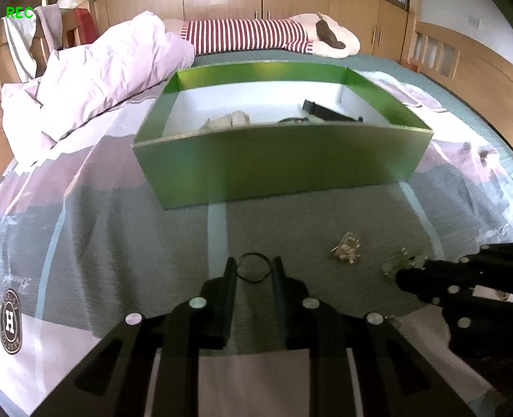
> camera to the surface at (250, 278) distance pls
I'd estimate 14.1 centimetres.
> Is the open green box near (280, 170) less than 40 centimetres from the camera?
yes
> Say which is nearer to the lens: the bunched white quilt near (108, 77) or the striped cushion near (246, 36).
Looks like the bunched white quilt.
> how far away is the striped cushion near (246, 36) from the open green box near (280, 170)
My estimate is 80.4 centimetres.
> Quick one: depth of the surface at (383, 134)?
It's roughly 14.3 centimetres from the lens.
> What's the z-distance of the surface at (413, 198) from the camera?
It's 18.8 centimetres away.
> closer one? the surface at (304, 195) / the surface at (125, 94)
The surface at (304, 195), by the look of it.
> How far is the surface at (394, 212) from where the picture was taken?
Roughly 17.6 centimetres.
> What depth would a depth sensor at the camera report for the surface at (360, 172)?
The camera is 17.8 centimetres from the surface at (360, 172).
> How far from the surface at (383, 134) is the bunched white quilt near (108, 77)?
About 49.6 centimetres apart.
